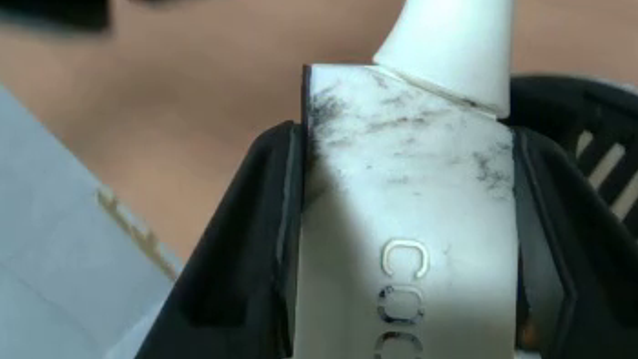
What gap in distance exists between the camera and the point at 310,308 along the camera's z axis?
123 mm

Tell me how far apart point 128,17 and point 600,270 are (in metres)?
0.87

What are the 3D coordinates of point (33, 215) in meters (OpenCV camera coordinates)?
(-0.520, 0.066, 1.119)

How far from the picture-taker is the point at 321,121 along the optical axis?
0.13 m

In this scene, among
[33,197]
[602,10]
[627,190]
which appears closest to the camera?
[627,190]

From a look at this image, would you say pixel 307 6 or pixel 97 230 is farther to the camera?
pixel 97 230

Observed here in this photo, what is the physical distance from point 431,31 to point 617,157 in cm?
18.0

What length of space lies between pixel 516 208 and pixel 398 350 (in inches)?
1.54

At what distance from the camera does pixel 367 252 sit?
0.402 feet

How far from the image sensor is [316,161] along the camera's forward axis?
0.420 feet

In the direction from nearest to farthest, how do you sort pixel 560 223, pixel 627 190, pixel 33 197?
pixel 560 223 → pixel 627 190 → pixel 33 197

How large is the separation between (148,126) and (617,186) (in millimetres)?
537

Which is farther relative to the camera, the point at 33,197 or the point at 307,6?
the point at 33,197

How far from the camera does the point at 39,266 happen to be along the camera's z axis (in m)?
1.18

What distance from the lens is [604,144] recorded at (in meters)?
0.27

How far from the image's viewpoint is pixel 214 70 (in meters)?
0.72

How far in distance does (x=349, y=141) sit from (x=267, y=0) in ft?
2.37

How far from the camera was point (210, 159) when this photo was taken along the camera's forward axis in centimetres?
62.1

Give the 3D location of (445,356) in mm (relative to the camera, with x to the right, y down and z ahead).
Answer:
(26, 36, 120)

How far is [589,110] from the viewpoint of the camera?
284mm

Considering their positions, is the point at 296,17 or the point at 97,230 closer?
the point at 296,17

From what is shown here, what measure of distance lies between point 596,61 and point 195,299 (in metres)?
0.60

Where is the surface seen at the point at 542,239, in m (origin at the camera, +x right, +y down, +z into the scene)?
(0.040, 0.011, 0.103)
